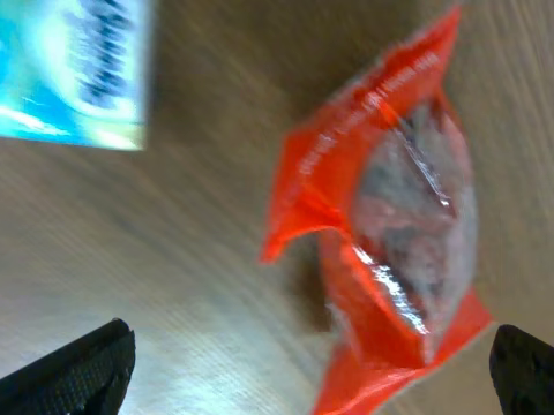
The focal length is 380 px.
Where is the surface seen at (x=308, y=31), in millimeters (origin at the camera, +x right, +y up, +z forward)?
(12, 65, 138)

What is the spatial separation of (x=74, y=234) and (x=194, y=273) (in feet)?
0.150

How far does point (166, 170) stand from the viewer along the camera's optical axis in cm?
14.2

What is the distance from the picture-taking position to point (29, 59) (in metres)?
0.097

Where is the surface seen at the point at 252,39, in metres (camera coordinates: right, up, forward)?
(-0.009, 0.060, 0.134)

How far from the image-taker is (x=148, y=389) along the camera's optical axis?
170 mm

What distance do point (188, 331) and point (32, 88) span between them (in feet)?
0.358

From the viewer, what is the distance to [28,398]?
0.215 ft

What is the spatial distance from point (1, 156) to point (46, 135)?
3.6 centimetres

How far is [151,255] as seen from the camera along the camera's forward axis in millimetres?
151

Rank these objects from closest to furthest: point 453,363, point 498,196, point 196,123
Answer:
point 196,123
point 498,196
point 453,363

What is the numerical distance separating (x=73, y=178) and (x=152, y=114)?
0.115 ft

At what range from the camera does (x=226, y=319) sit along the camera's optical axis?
0.553 feet

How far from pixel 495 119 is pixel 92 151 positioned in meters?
0.173

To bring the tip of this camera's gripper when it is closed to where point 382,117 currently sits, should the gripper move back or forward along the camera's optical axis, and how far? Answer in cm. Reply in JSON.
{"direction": "forward", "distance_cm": 1.8}

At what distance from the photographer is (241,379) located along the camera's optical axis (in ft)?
0.596

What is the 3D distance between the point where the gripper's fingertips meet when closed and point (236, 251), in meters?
0.071

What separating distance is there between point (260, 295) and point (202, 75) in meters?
0.095

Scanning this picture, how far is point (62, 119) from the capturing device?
0.343ft

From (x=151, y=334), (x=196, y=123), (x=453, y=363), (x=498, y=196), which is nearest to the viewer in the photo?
(x=196, y=123)

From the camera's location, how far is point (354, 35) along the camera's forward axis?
142 mm

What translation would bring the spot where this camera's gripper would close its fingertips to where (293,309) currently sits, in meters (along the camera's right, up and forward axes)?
(0.000, -0.013, 0.081)

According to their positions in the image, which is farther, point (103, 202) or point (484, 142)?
point (484, 142)

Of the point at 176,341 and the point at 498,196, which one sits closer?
the point at 176,341

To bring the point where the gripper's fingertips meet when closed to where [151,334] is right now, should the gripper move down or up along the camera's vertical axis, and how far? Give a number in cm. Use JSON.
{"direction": "down", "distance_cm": 1.9}

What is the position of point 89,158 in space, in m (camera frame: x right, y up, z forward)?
(-0.064, 0.017, 0.134)

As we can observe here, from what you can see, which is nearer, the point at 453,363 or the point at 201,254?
the point at 201,254
